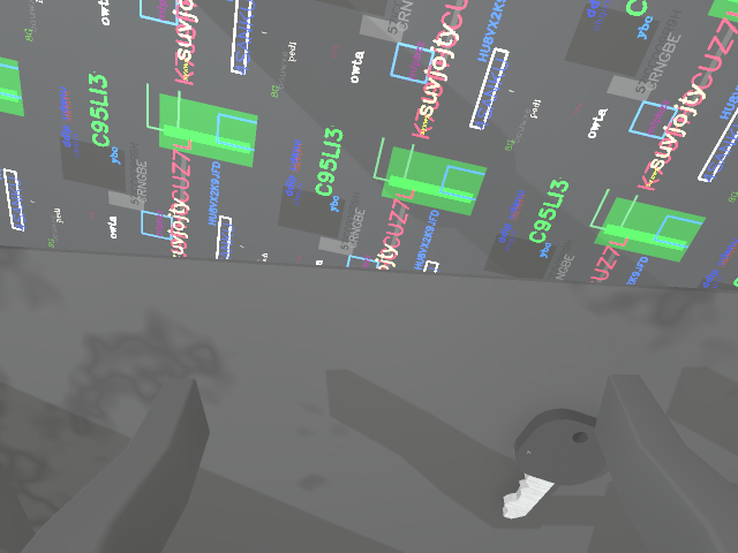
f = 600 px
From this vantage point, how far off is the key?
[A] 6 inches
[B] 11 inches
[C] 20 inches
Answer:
A
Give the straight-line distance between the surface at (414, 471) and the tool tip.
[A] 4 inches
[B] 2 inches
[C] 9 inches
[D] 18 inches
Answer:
B
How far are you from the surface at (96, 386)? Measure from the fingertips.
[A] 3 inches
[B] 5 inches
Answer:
A
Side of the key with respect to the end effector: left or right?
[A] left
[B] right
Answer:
B
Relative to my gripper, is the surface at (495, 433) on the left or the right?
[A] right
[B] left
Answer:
A
